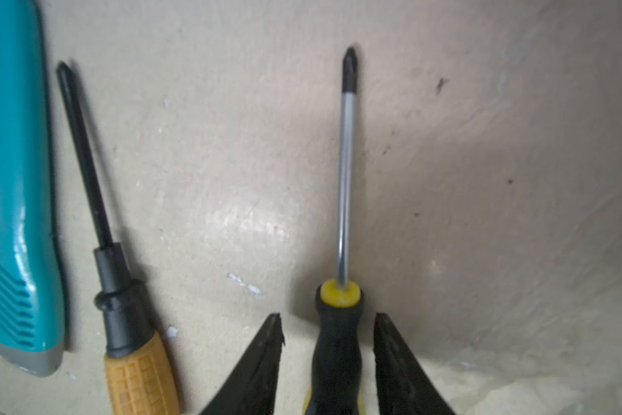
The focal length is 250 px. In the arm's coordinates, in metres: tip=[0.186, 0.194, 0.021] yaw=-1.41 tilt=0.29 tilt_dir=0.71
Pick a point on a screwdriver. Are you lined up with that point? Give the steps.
Screwdriver: pixel (137, 369)
Going straight down, the gripper lands at: (325, 332)
Error right in the picture ~ -0.077 m
Error up in the picture ~ -0.020 m
Picture right, in the arm's axes = (cos(yaw), sin(yaw)) = (cos(-1.41), sin(-1.41)) = (0.160, -0.987)
Picture up, in the arm's axes = (-sin(yaw), cos(yaw)) = (0.987, 0.160)
Move = error right * picture right + error up * picture up = -0.077 * (0.160, -0.987) + (-0.020) * (0.987, 0.160) = (-0.032, 0.073) m
Goal = tip + move = (0.186, 0.194) + (-0.032, 0.073) = (0.154, 0.267) m
Distance to move = sqrt((-0.032)**2 + 0.073**2) = 0.080 m
Lined up (within 0.02 m)? 0.080 >= 0.02, so no
